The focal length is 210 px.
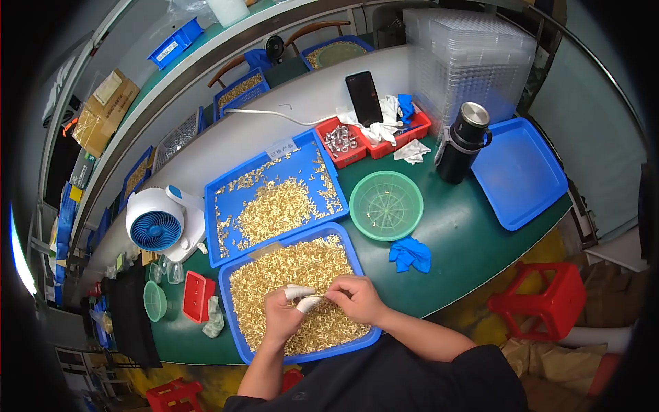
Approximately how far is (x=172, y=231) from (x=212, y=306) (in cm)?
25.2

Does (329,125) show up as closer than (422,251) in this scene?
No

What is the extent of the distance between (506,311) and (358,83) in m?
1.327

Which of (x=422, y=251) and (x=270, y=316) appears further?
(x=422, y=251)

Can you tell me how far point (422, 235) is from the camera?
47.2 centimetres

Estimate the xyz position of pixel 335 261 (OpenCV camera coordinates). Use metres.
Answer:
(0.002, 0.119, 0.474)

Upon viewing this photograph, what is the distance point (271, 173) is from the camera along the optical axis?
61.6cm

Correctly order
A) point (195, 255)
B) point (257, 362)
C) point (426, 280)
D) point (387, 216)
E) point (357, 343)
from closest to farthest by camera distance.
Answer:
point (257, 362), point (357, 343), point (426, 280), point (387, 216), point (195, 255)

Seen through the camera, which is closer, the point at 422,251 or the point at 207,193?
the point at 422,251

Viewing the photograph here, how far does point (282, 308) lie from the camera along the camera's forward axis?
0.324 m

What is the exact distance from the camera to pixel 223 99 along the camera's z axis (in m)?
0.846

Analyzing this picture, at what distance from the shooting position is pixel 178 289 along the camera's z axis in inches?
22.29

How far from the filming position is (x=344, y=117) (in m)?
0.554

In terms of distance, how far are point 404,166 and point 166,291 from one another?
938mm

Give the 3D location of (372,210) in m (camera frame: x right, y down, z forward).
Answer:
(0.092, 0.003, 0.513)

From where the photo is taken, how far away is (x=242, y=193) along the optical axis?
0.614 meters

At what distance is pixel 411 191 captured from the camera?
0.472m

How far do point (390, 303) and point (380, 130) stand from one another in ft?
1.406

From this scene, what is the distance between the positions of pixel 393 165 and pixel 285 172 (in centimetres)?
30.7

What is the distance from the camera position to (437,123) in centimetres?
47.4

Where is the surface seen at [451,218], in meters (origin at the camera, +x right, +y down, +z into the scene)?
(0.288, 0.021, 0.466)

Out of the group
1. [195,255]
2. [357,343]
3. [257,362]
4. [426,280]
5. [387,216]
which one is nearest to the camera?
[257,362]

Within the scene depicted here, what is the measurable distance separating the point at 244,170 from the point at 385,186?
1.444 feet
